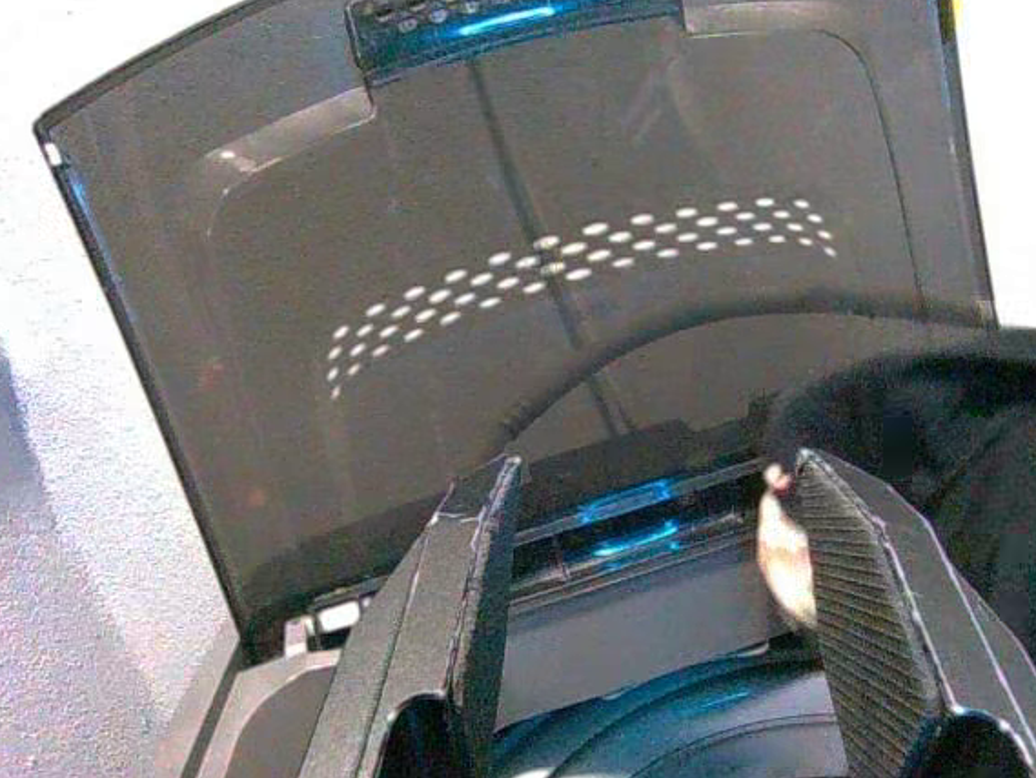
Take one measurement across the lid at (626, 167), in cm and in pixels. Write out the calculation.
True size: about 41.0 cm
Edges: (138, 363), (949, 39)
Size in the image = sqrt((949 - 138)^2 + (363 - 39)^2) = 873 px
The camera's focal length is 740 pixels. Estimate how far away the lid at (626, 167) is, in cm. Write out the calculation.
Distance = focal length * true size / size in the image = 740 * 41.0 / 873 = 34.8 cm
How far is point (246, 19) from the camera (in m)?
0.304
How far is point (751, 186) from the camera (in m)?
0.354
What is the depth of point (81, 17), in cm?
41.6
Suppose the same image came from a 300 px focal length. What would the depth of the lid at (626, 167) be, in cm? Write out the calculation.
Distance = focal length * true size / size in the image = 300 * 41.0 / 873 = 14.1 cm
